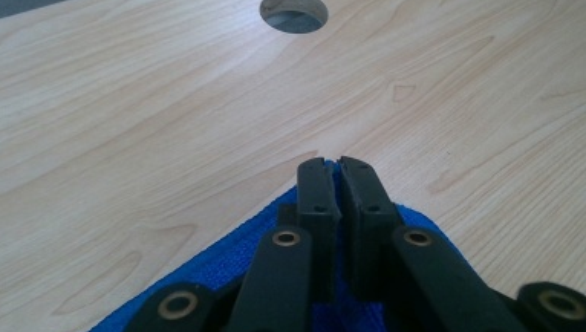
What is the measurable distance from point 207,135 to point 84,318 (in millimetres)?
97

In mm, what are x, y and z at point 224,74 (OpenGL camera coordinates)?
(-42, 56, -202)

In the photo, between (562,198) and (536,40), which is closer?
(562,198)

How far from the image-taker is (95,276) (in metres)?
0.139

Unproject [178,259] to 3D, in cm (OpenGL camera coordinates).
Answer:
(-5.0, -4.1, -14.5)

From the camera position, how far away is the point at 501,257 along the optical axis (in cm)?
15.7

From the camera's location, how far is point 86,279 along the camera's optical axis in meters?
0.138

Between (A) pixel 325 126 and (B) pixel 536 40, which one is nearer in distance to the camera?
(A) pixel 325 126

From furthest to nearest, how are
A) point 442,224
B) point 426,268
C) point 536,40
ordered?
1. point 536,40
2. point 442,224
3. point 426,268

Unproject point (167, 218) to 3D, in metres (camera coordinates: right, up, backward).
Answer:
(-0.058, -0.024, -0.154)

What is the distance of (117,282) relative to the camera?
0.453 feet

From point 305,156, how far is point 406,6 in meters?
0.162

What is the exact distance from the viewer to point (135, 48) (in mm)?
206

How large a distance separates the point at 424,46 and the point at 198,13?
15.9 centimetres

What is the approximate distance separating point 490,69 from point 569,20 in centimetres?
11.0

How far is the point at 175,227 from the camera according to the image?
0.152m

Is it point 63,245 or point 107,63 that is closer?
point 63,245

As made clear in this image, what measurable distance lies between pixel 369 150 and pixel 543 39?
7.39 inches

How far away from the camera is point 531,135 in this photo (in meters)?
0.199

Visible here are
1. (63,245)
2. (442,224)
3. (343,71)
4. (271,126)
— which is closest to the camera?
(63,245)

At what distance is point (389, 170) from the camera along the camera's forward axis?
0.177 metres

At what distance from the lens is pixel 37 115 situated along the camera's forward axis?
176 millimetres

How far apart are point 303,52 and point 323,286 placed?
0.172 m
